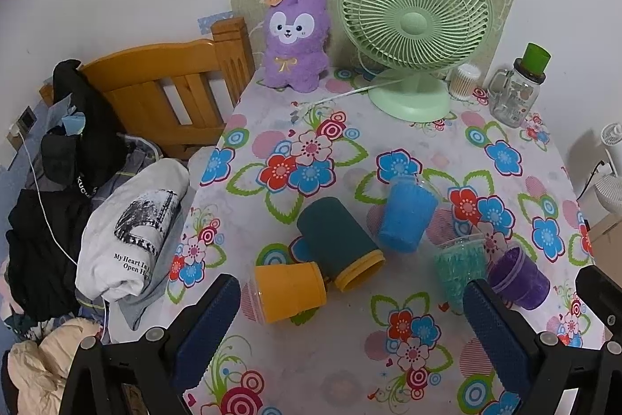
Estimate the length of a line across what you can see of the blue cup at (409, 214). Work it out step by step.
True size ~ 6.2 cm
Edges: (384, 207), (431, 220)
Apparent size = sqrt((431 - 384)**2 + (220 - 207)**2) = 49 px
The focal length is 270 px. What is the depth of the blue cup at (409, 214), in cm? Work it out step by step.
Depth = focal length * true size / apparent size = 270 * 6.2 / 49 = 34.2 cm
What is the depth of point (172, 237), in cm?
50.1
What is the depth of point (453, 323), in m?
0.308
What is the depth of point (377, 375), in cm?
27.4
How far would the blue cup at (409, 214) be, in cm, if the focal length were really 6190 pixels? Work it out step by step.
Depth = focal length * true size / apparent size = 6190 * 6.2 / 49 = 783.2 cm
